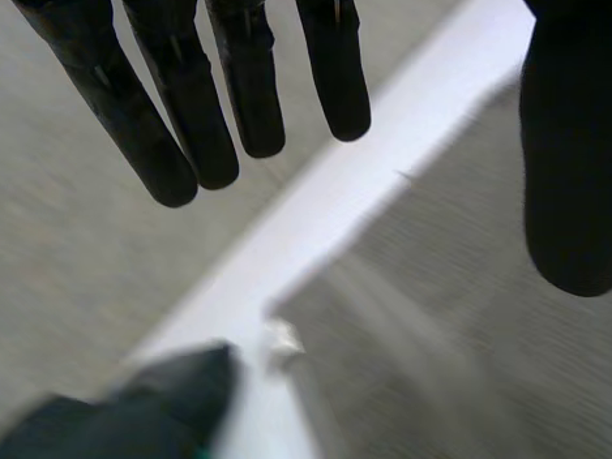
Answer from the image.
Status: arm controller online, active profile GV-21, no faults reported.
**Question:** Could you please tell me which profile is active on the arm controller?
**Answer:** The active profile is GV-21.

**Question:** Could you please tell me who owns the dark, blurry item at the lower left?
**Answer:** I'm sorry, but I can't tell who owns it from the photo.

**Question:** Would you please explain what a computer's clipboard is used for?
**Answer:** It temporarily stores copied or cut content so that it can be pasted elsewhere.

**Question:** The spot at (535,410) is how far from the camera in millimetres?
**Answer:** 215 mm

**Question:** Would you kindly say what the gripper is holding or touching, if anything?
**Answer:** The gripper doesn't appear to be holding or touching anything.

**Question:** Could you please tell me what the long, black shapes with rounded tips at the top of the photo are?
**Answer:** Robot hand fingers

